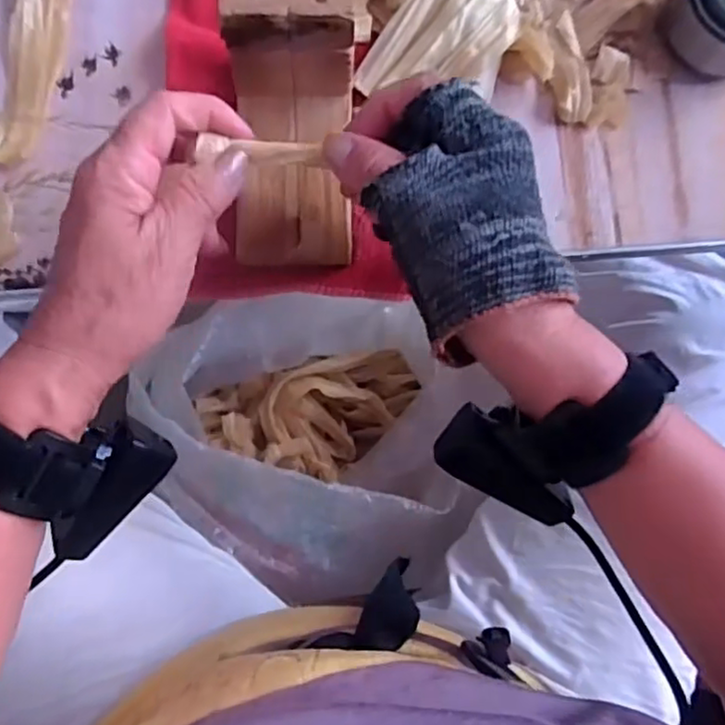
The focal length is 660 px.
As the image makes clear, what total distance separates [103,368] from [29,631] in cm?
20.5

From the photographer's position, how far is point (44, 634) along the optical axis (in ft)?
1.21

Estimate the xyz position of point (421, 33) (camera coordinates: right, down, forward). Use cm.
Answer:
(3.1, -17.3, 37.3)

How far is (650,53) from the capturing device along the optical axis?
390mm

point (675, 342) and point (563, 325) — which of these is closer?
point (563, 325)

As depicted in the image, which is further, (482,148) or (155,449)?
(155,449)

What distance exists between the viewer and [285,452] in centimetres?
65.8

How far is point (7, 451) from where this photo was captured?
9.96 inches

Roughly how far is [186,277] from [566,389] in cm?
16.4

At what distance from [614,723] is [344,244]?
0.25 meters

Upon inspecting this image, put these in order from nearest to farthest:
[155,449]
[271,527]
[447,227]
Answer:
1. [447,227]
2. [155,449]
3. [271,527]

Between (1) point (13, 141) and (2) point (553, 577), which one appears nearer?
(1) point (13, 141)

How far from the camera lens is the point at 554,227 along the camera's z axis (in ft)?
1.25

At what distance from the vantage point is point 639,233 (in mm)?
383

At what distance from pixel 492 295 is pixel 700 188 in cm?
20.1

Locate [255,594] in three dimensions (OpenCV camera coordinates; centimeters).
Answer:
(-8.0, 17.4, 47.7)

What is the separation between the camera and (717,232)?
1.247 feet

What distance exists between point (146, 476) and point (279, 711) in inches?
5.11

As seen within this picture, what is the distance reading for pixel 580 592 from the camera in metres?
0.42

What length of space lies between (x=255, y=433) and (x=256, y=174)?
0.36 meters

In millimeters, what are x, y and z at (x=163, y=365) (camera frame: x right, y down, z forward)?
(-189, 5, 625)

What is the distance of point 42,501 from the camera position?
268 millimetres

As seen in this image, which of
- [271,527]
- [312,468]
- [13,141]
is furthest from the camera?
[312,468]
